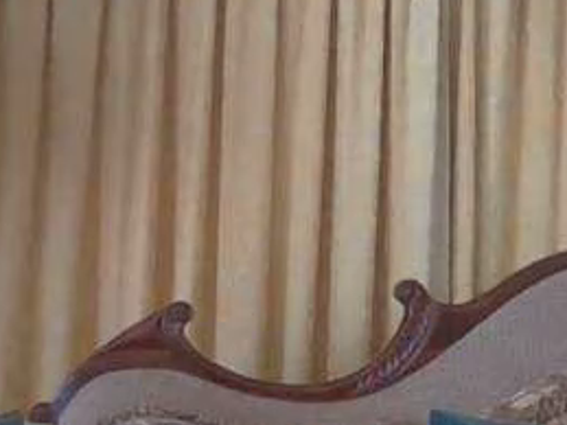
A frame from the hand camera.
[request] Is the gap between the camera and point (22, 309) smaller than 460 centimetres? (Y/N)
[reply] Y
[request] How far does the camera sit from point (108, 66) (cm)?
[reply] 256 centimetres
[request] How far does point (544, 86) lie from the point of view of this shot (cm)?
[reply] 272 centimetres
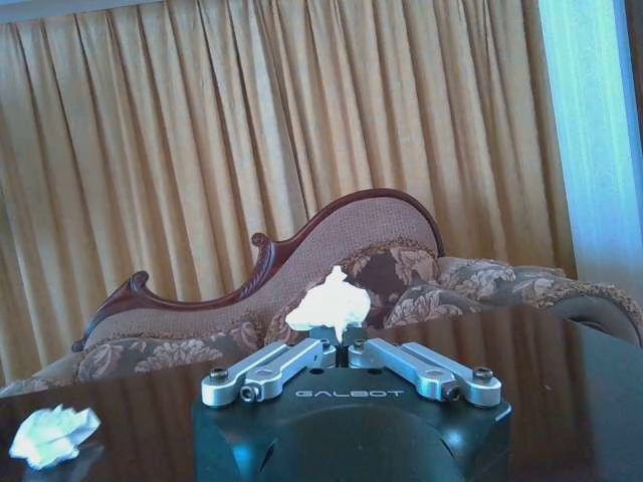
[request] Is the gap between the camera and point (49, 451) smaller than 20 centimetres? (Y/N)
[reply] N
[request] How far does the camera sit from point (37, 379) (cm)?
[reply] 141 centimetres
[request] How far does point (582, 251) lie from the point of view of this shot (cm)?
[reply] 188 centimetres
